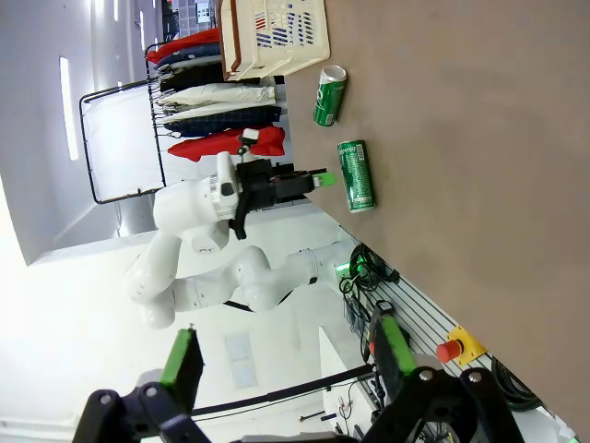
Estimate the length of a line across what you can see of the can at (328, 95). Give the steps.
Real size ≈ 4.9 cm
Edge pixels: (317, 93), (341, 98)
Apparent size = √((341 − 317)² + (98 − 93)²) = 25 px
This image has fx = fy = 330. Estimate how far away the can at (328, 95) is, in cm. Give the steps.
Depth = focal length × real size / apparent size = 330 × 4.9 / 25 = 64.7 cm
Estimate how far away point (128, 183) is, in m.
2.59
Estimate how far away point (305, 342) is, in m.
2.57
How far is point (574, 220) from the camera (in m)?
0.22
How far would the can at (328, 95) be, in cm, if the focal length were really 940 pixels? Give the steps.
Depth = focal length × real size / apparent size = 940 × 4.9 / 25 = 184.2 cm
